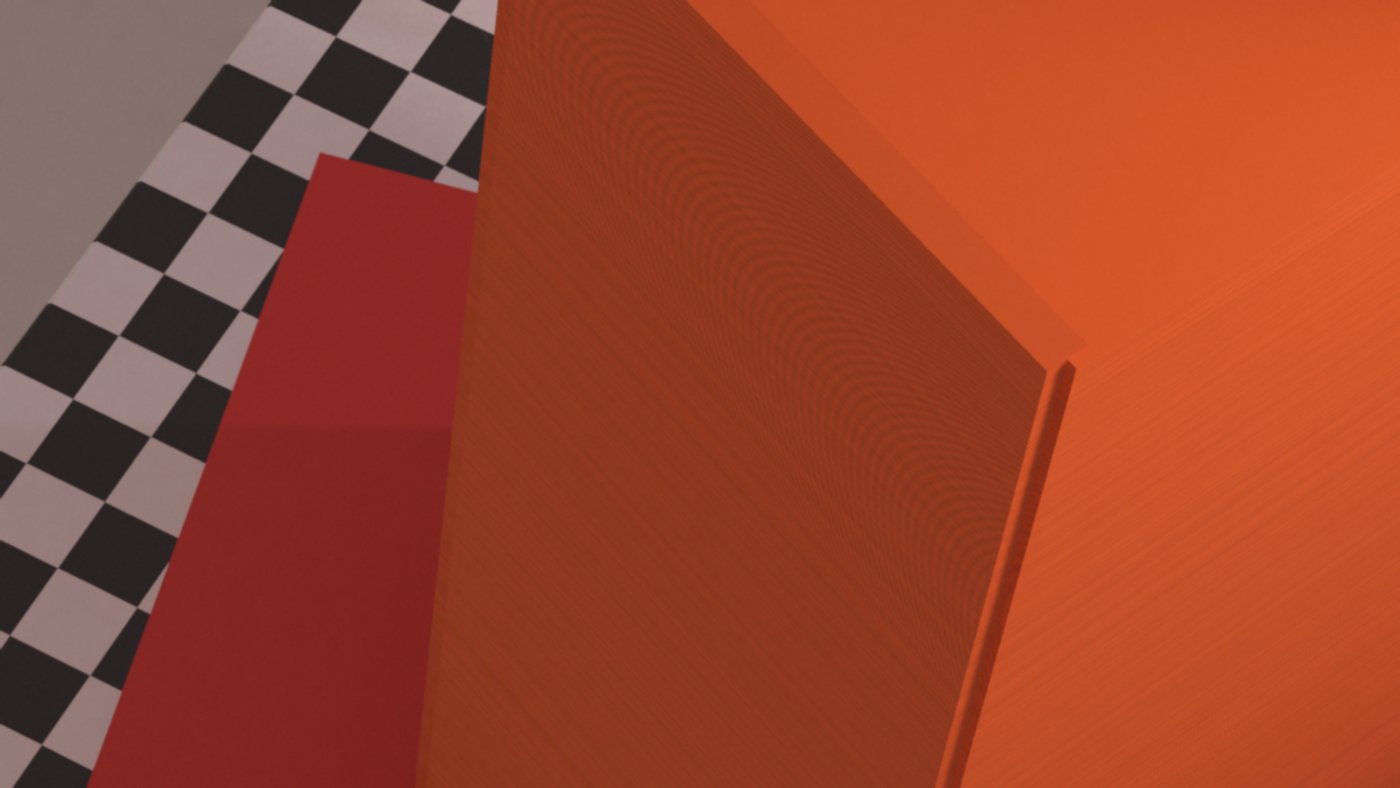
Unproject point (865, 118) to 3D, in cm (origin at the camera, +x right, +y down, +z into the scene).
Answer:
(4.3, -7.1, 134.3)

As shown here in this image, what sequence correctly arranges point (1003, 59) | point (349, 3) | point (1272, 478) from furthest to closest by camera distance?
1. point (349, 3)
2. point (1272, 478)
3. point (1003, 59)

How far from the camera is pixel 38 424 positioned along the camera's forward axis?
6.353 ft

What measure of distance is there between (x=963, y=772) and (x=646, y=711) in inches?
6.65

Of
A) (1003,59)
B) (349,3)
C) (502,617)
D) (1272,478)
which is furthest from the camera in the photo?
(349,3)

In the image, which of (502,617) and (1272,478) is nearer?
(1272,478)

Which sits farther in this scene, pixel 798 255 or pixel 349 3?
pixel 349 3

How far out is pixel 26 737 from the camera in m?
1.86

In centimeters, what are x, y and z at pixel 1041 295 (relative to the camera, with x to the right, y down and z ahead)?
(8.7, -2.5, 131.7)

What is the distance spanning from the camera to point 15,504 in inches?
75.41

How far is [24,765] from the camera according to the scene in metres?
1.85

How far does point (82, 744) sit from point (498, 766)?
0.649 ft

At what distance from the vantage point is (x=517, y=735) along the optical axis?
1.71 metres

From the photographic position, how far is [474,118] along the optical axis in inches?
80.20

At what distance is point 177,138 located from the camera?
201.7 cm

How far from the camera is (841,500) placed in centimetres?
143.2

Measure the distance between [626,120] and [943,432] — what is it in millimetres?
133

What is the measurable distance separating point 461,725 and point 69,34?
1.27 meters

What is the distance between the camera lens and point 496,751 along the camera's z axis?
173.2cm

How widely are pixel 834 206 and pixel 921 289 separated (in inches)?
1.37

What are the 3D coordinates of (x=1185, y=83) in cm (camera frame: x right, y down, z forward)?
(12.7, -8.2, 136.1)
